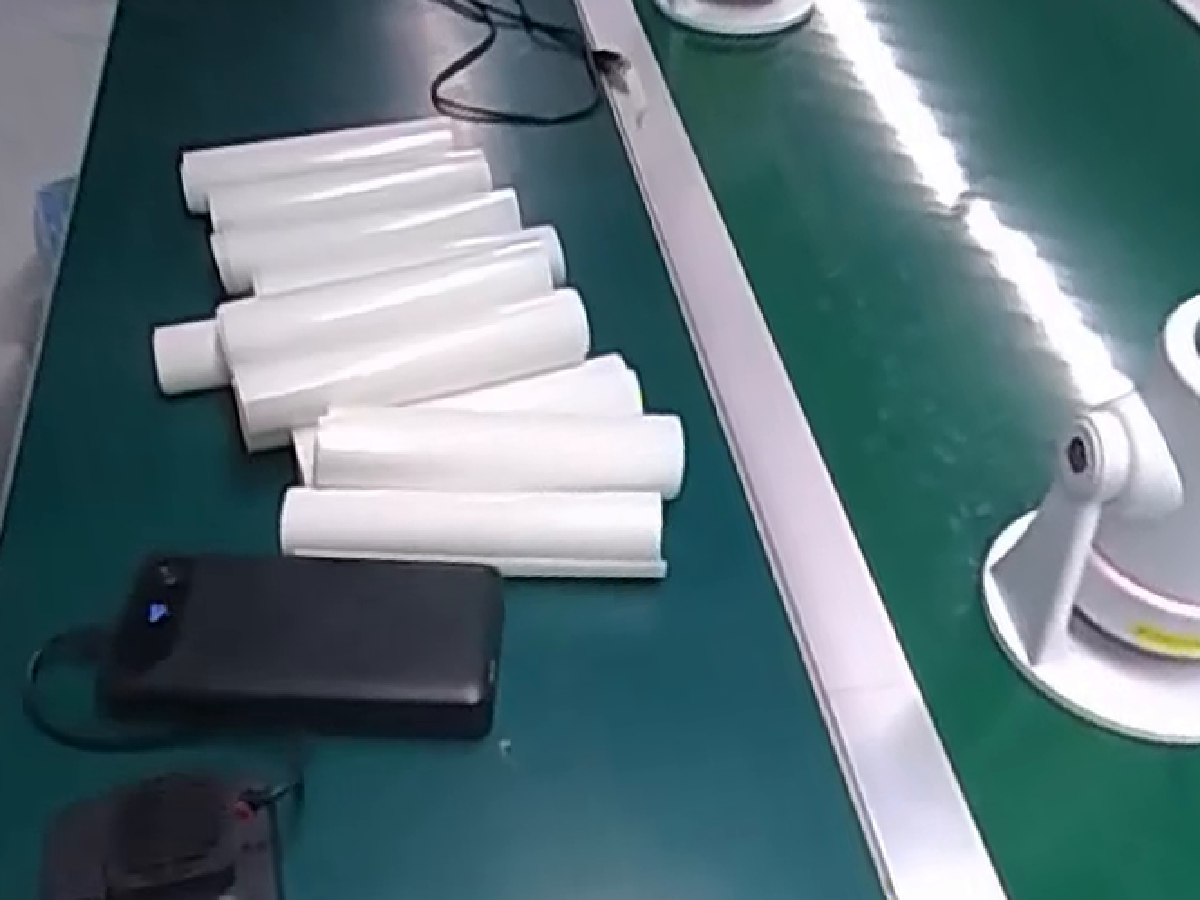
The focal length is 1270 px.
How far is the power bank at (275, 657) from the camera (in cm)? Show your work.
Endpoints: (112, 634), (500, 655)
True size ≈ 16.0 cm
Size in the image = √((500 - 112)² + (655 - 634)²) = 389 px
Depth = focal length × true size / size in the image = 1270 × 16.0 / 389 = 52.2 cm
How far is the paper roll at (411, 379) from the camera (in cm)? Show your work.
Endpoints: (239, 415), (589, 325)
True size ≈ 16.8 cm
Size in the image = √((589 - 239)² + (415 - 325)²) = 361 px
Depth = focal length × true size / size in the image = 1270 × 16.8 / 361 = 59.1 cm
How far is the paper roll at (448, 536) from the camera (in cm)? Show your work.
Endpoints: (279, 529), (662, 536)
True size ≈ 16.6 cm
Size in the image = √((662 - 279)² + (536 - 529)²) = 383 px
Depth = focal length × true size / size in the image = 1270 × 16.6 / 383 = 55.0 cm
